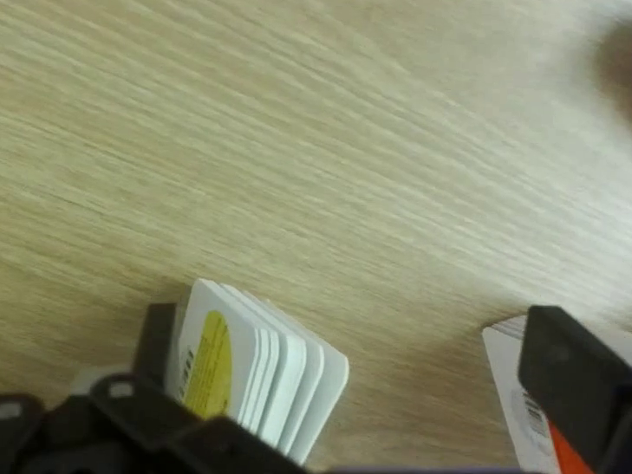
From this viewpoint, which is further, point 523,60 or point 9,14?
point 523,60

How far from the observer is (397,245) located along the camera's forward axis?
12.44 inches

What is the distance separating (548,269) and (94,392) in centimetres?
28.6

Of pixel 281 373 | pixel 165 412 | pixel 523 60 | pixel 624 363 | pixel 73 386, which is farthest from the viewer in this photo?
pixel 523 60

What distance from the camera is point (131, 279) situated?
0.893ft

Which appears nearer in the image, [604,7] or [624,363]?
[624,363]

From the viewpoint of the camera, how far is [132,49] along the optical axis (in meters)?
0.26

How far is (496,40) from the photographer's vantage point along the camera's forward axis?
0.32 metres

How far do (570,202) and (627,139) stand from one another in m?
0.05

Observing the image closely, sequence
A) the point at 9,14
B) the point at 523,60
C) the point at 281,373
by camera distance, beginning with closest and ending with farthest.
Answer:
1. the point at 281,373
2. the point at 9,14
3. the point at 523,60

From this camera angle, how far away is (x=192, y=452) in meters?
0.09

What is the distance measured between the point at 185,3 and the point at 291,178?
8.9 centimetres

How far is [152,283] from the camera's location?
0.28 metres

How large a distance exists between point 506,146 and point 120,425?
0.27 m

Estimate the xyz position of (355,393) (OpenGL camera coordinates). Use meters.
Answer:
(0.019, -0.078, -0.317)

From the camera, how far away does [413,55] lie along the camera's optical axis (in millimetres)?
308

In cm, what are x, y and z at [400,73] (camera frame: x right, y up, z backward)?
(3.9, 7.6, -30.6)

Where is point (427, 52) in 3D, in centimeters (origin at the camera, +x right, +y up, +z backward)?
(5.1, 8.7, -31.0)

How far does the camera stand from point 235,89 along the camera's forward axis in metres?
0.28

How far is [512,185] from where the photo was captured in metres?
0.34

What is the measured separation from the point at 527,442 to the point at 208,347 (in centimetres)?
19.0

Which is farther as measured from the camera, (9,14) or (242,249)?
(242,249)

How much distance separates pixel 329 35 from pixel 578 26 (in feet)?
0.43
